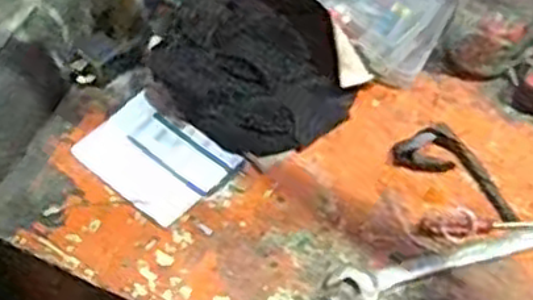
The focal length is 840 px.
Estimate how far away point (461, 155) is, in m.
0.640
